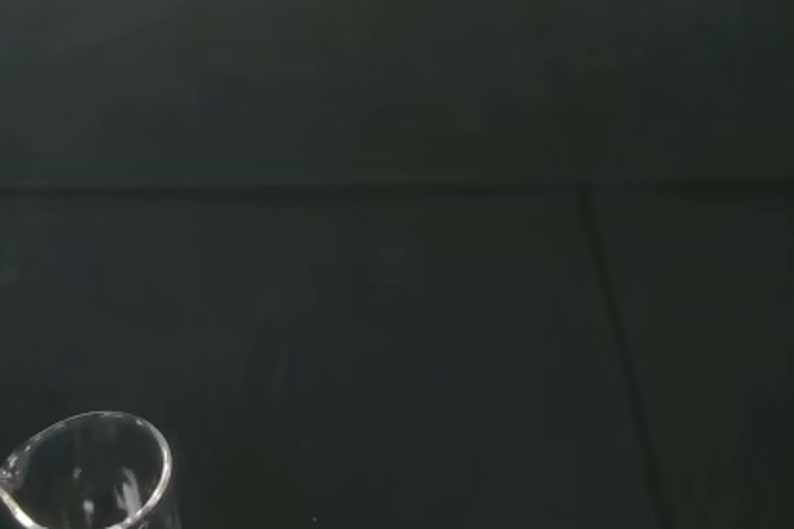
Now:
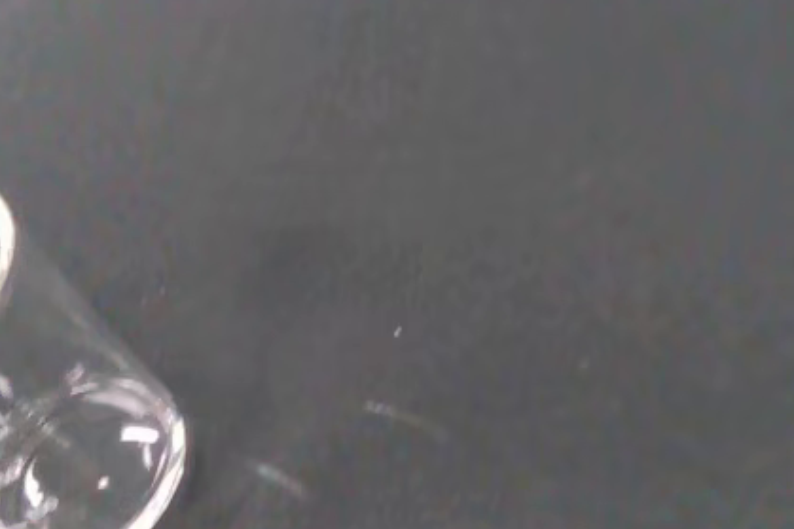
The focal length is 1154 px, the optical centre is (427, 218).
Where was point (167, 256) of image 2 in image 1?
hidden
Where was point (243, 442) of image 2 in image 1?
out of view
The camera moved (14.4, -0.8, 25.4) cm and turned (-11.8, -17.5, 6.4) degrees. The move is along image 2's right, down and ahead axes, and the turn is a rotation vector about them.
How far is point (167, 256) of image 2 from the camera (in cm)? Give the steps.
Same point in image 1: hidden, so can't triangulate
Depth: about 38.3 cm
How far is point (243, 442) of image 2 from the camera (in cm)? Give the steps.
Same point in image 1: out of view, so can't triangulate
Depth: about 32.8 cm
